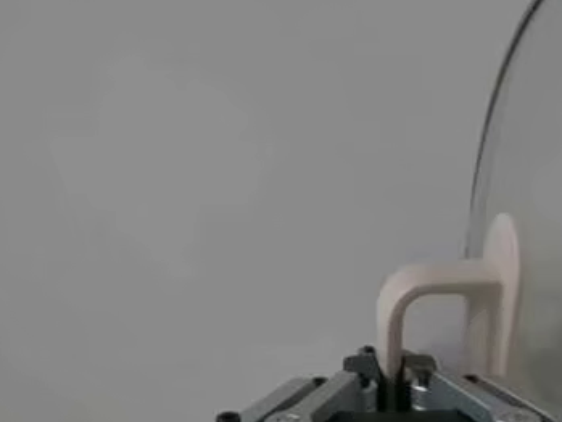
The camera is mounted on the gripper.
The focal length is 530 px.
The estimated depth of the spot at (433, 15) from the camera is 49.9 centimetres.
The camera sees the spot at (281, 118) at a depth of 55.4 centimetres.
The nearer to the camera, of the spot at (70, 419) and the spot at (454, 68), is the spot at (454, 68).
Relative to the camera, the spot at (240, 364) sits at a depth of 66.3 centimetres.
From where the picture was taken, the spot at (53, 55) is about 57.4 centimetres away.
